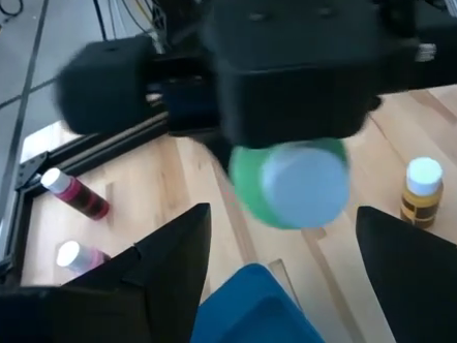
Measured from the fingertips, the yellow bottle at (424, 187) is 21.2 centimeters away.
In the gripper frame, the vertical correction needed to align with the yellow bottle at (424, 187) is 6.0 centimeters down.
